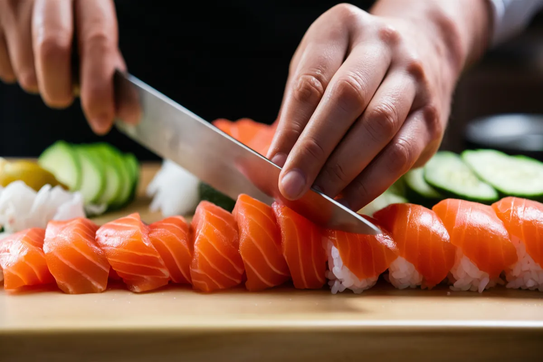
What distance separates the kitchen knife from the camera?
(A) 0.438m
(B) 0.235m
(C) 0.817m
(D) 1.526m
A
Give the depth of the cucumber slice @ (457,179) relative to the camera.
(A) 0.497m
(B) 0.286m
A
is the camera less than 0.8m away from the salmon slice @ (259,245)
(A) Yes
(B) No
A
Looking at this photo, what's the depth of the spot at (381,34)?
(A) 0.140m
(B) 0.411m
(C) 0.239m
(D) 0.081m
B
